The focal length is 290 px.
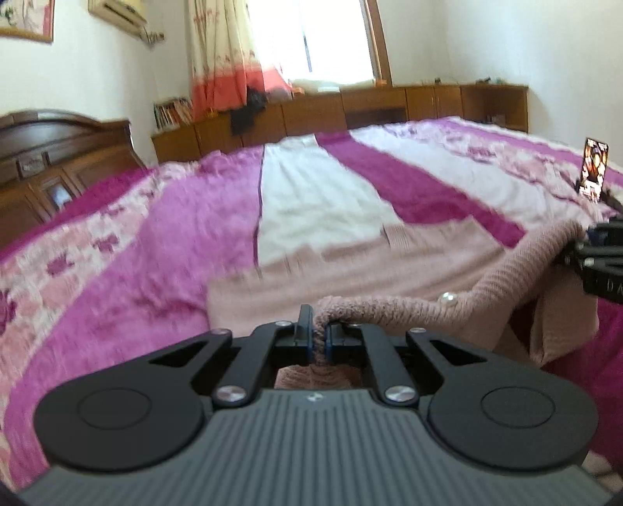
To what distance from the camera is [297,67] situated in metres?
2.584

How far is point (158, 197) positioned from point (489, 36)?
2948 millimetres

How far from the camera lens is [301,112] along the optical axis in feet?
7.621

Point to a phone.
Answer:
(595, 169)

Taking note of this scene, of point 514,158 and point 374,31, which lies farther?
point 374,31

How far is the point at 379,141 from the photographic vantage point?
120.1 centimetres

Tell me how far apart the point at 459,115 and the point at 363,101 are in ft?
2.907

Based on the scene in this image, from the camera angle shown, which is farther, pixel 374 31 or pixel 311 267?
pixel 374 31

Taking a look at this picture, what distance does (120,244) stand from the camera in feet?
2.129

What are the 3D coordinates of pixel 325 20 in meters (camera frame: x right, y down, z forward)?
(0.098, -2.302, 2.411)

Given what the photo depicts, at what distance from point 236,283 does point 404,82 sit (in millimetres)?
3053

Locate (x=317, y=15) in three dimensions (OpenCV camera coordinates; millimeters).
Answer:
(16, -2355, 2373)

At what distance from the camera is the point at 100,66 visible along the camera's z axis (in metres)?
1.306

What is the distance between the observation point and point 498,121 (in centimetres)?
207.5

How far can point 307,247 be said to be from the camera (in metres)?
0.500

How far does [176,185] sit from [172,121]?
1.793 metres

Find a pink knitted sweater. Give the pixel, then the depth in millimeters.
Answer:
(389, 265), 413 millimeters

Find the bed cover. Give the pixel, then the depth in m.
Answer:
[136, 241], 0.647 m

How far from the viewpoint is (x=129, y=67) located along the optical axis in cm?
175.7

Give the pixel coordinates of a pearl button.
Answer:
[448,299]

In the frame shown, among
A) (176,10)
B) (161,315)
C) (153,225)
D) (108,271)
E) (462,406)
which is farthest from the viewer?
(176,10)
